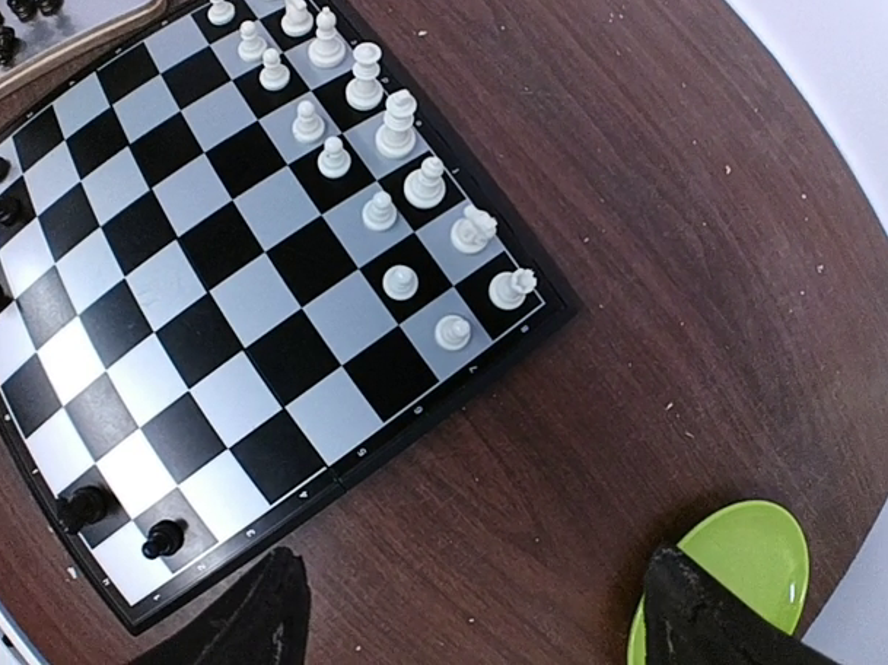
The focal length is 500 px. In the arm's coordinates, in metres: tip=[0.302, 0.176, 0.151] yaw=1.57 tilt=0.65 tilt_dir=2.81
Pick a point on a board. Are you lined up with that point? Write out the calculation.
Board: at (207, 359)
Going straight down, the gripper lands at: (406, 482)
Gap right in the image ≈ -0.091 m
Gap up in the image ≈ 0.055 m
Image right, in the arm's axes = (cos(yaw), sin(yaw)) = (cos(1.57), sin(1.57)) = (0.001, 1.000)
Image up, in the arm's axes = (-sin(yaw), cos(yaw)) = (-1.000, 0.001)
Move = gap right × image right + gap up × image up = -0.091 × (0.001, 1.000) + 0.055 × (-1.000, 0.001) = (-0.055, -0.091) m
Target = tip + move = (0.302, 0.176) + (-0.055, -0.091) = (0.247, 0.085) m
Distance to move = √((-0.055)² + (-0.091)²) = 0.106 m
Lined up (within 0.02 m)? 0.106 ≥ 0.02, so no
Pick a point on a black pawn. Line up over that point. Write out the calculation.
Black pawn: at (165, 537)
Going straight down, the gripper lands at: (406, 482)
Gap right in the image ≈ -0.112 m
Gap up in the image ≈ -0.026 m
Image right, in the arm's axes = (cos(yaw), sin(yaw)) = (cos(1.57), sin(1.57)) = (0.001, 1.000)
Image up, in the arm's axes = (-sin(yaw), cos(yaw)) = (-1.000, 0.001)
Move = gap right × image right + gap up × image up = -0.112 × (0.001, 1.000) + (-0.026) × (-1.000, 0.001) = (0.026, -0.112) m
Target = tip + move = (0.302, 0.176) + (0.026, -0.112) = (0.328, 0.064) m
Distance to move = √(0.026² + (-0.112)²) = 0.115 m
Lined up before moving (within 0.02 m)? 0.115 ≥ 0.02, so no
